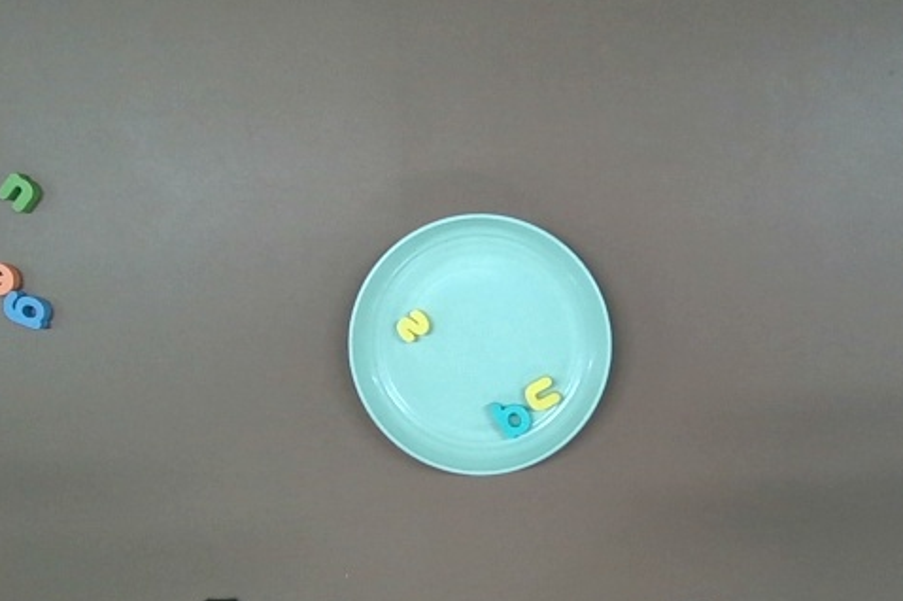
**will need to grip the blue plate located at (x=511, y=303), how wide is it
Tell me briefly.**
It measures about 19.9 cm.

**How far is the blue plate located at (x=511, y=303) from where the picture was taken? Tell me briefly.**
56.8 cm, roughly.

